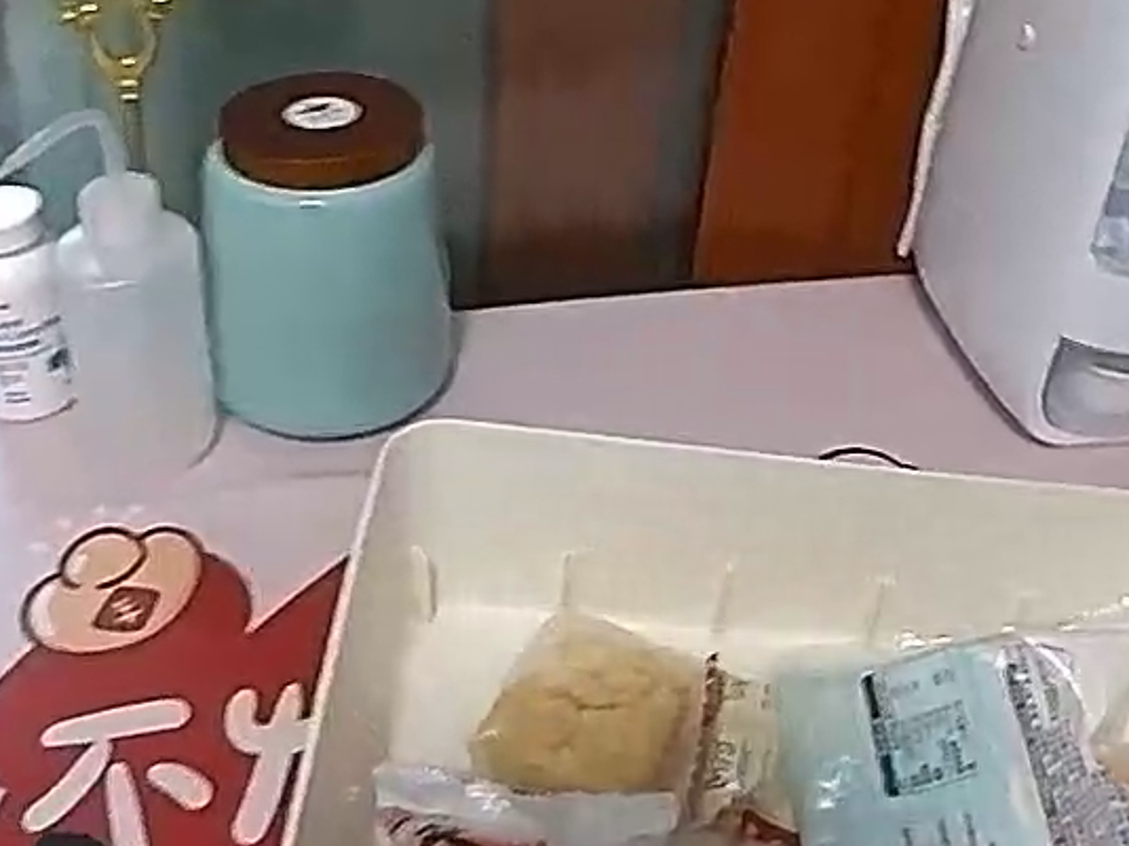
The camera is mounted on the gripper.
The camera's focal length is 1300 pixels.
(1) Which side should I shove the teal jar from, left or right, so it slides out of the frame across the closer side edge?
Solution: Right
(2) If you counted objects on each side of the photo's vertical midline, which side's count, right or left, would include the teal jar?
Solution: Left
